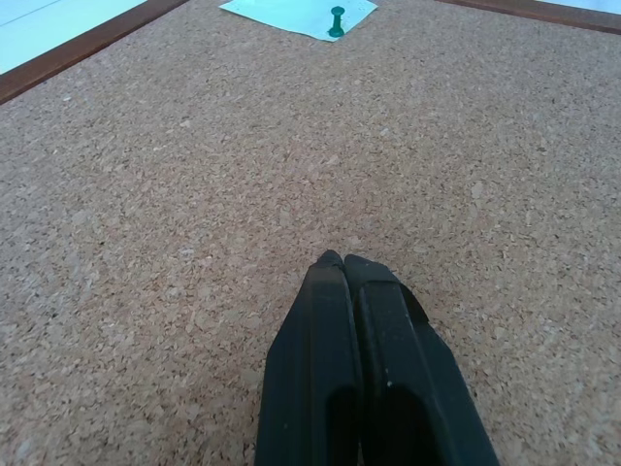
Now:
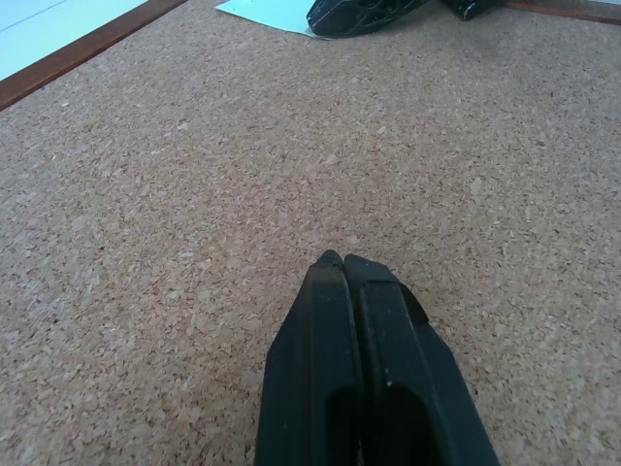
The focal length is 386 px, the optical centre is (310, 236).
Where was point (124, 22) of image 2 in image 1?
[128, 19]
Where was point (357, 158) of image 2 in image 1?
[359, 159]
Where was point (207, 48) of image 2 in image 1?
[210, 46]
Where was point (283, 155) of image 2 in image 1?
[286, 155]
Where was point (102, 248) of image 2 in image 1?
[102, 243]
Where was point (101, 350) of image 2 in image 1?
[99, 346]
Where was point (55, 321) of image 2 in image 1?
[54, 316]
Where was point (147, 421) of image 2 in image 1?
[146, 417]
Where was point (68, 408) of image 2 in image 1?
[65, 402]
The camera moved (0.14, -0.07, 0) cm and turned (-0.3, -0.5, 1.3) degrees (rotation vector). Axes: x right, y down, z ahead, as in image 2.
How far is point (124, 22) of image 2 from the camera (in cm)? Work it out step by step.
Same point in image 1: (128, 19)
Lens distortion: small
Corrected for the turn = (128, 19) rotated by (0.3, 0.5, -1.3) degrees = (127, 21)
Disparity in x = 127 - 124 = 3 px, too small to triangulate
Depth by eye ≈ 20.4 cm
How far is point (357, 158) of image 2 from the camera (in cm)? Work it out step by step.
Same point in image 1: (359, 159)
Lens distortion: small
Corrected for the turn = (359, 159) rotated by (0.3, 0.5, -1.3) degrees = (361, 156)
Disparity in x = 361 - 357 = 4 px, too small to triangulate
Depth by eye ≈ 13.5 cm
